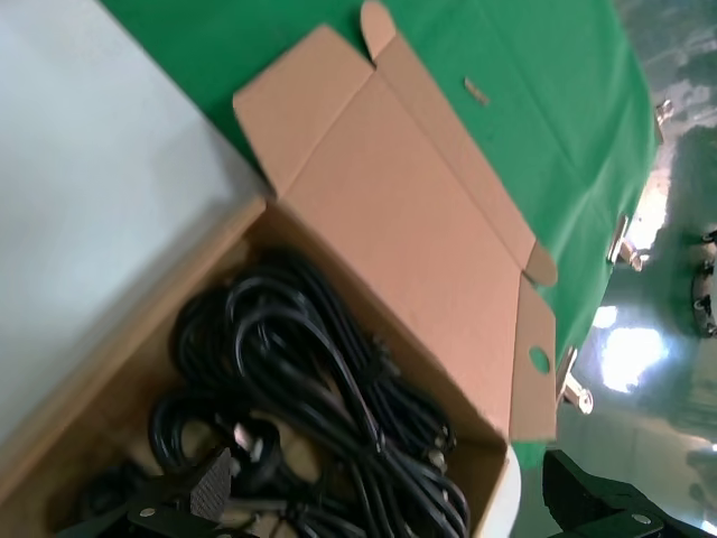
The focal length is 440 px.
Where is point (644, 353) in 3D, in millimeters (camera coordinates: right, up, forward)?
(1633, -471, 2501)

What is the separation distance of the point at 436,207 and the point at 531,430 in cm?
18.1

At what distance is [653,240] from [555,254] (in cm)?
271.1

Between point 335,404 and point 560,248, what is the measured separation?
0.36 m

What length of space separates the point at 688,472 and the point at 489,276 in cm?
335.2

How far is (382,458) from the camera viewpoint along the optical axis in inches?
9.19

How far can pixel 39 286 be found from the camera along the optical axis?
201 millimetres

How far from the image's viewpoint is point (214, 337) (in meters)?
0.23

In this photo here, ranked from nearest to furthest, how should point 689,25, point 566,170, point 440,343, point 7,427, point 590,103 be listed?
point 7,427, point 440,343, point 566,170, point 590,103, point 689,25

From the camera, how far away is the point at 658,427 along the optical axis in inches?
100.25

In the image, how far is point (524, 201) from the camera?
44.7 cm

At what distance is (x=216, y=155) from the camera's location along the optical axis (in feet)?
0.83

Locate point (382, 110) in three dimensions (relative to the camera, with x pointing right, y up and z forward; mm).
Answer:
(16, 119, 322)

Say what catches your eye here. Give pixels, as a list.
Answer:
- box [123,370]
- cables [319,415]

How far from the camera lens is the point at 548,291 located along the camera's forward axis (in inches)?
18.22

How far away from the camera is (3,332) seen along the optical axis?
7.57 inches

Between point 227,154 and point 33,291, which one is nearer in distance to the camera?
point 33,291

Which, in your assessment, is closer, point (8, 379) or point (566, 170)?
point (8, 379)
